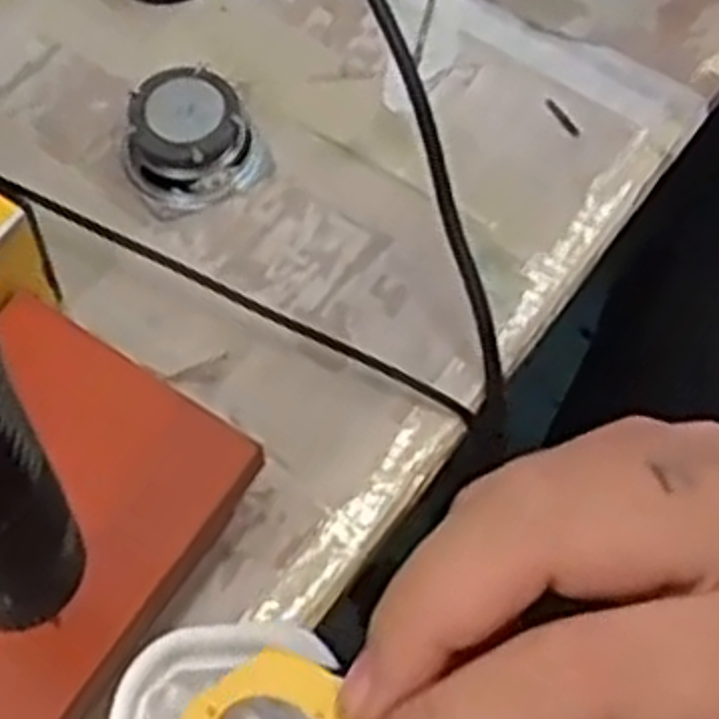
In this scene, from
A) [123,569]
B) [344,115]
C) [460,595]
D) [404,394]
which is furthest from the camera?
[344,115]

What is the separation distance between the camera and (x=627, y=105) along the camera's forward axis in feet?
1.723

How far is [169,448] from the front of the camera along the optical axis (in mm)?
425

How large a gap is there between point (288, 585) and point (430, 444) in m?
0.071

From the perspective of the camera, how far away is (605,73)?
535 mm

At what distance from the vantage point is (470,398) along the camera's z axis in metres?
0.471

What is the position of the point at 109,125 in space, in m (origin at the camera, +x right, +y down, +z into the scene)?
(-0.105, -0.098, 0.521)

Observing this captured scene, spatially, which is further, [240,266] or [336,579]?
[240,266]

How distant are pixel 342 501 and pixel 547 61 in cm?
21.1

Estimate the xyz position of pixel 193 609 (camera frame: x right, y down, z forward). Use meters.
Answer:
(-0.056, 0.082, 0.442)

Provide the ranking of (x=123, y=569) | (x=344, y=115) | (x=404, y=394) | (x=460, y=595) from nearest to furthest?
(x=460, y=595), (x=123, y=569), (x=404, y=394), (x=344, y=115)

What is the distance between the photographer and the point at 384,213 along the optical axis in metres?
0.505

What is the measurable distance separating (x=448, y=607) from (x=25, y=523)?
11.1 cm

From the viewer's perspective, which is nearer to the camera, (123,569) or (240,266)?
(123,569)

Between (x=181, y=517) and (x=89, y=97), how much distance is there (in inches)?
7.94

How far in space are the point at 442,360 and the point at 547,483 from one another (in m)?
0.252

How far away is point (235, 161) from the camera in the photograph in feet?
1.663

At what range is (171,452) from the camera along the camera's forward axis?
0.425 meters

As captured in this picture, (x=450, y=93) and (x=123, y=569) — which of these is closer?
(x=123, y=569)

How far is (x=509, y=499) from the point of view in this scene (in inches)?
8.90

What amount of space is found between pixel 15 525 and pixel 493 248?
0.257 metres

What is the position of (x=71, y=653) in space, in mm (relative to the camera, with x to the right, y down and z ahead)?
(-89, 89, 409)

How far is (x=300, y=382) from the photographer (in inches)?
18.76
